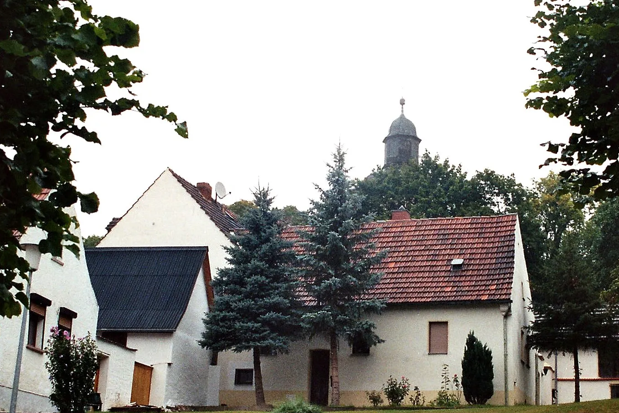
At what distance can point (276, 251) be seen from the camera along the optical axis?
1304 inches

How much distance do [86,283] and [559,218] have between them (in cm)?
4230

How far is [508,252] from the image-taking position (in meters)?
34.9

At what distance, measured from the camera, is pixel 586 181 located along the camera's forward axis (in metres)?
11.3

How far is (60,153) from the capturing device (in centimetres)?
631

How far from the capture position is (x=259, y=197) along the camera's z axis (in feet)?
109

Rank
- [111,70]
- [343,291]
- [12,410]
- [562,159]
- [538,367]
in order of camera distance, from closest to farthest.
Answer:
[111,70], [562,159], [12,410], [343,291], [538,367]

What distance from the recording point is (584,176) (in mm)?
11397

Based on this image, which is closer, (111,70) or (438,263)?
(111,70)

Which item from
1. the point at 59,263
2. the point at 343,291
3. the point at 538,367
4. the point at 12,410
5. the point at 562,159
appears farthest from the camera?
the point at 538,367

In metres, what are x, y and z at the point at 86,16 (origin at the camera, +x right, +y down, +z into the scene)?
(-1.52, -1.29, 6.37)

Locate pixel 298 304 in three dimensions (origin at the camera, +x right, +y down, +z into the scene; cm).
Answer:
(-41, 358, 3347)

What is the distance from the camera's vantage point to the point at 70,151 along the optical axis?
642 cm

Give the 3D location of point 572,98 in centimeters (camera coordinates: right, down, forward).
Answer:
(319, -131, 1115)

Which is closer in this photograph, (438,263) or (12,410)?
(12,410)

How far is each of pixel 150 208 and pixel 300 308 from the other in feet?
35.0

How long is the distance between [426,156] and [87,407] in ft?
162

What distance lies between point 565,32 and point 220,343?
23746 mm

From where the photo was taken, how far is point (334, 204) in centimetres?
3273

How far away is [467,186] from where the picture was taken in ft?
203

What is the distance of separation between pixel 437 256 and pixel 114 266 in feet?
40.6

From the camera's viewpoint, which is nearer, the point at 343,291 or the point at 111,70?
the point at 111,70

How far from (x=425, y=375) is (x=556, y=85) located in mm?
23643
